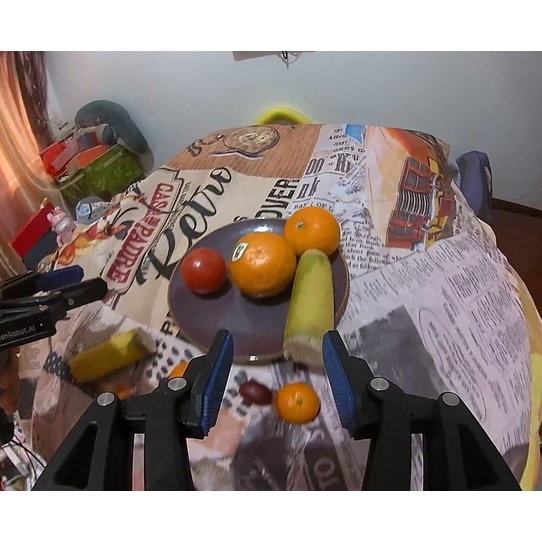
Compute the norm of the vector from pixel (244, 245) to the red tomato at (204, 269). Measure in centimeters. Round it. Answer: 5
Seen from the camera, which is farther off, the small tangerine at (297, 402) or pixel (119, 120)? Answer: pixel (119, 120)
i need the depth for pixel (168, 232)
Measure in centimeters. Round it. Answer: 36
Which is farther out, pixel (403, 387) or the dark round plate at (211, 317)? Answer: dark round plate at (211, 317)
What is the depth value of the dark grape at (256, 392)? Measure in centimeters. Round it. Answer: 18
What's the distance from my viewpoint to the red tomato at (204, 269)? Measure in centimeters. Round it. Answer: 24
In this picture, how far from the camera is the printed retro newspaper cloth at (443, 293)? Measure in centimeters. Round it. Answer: 22
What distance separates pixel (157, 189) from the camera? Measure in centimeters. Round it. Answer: 45
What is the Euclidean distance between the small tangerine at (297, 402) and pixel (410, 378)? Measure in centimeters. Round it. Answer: 10
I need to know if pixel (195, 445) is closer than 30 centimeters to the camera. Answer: yes
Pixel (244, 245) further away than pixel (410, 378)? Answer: yes
